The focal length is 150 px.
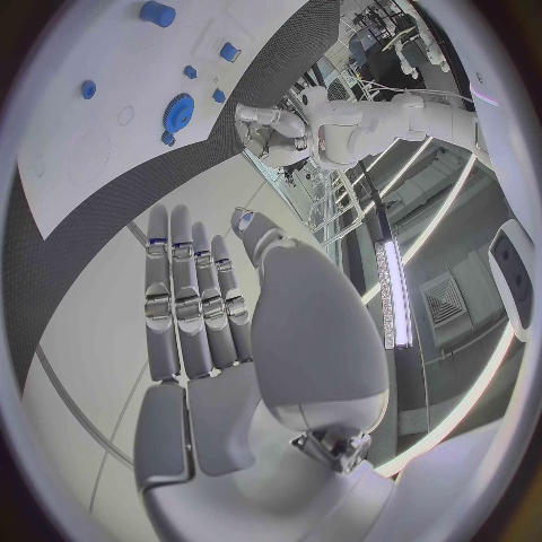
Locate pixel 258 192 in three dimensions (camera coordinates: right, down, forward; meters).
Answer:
(-0.072, -0.607, 1.400)

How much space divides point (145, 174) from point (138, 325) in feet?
3.519

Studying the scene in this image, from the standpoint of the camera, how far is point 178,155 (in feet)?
0.993

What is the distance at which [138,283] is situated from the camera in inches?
37.05

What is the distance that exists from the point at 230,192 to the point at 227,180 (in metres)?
0.100

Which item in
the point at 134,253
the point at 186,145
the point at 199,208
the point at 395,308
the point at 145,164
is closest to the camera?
the point at 145,164

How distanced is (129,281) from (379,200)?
1.652 meters

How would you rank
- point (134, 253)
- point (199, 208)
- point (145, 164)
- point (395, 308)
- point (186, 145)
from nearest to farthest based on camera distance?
1. point (145, 164)
2. point (186, 145)
3. point (395, 308)
4. point (134, 253)
5. point (199, 208)

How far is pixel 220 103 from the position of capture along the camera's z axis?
0.867 feet

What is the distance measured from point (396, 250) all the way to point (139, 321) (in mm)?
1601

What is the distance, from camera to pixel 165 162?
0.277 m

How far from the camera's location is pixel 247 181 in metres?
1.370

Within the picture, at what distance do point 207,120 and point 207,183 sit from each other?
1.053m

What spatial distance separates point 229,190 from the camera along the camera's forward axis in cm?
130.9

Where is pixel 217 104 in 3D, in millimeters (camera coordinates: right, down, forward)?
(-110, -305, 259)

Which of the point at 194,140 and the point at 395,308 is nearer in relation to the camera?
the point at 194,140

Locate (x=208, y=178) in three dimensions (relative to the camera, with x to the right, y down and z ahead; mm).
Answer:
(-506, -654, 1208)

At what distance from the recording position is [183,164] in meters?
0.356

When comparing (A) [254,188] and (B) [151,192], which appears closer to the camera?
(B) [151,192]

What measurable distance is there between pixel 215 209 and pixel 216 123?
100.1 centimetres

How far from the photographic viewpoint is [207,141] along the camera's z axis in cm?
36.8

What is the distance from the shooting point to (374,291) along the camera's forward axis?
4.380 feet

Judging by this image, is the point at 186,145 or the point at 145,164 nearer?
the point at 145,164
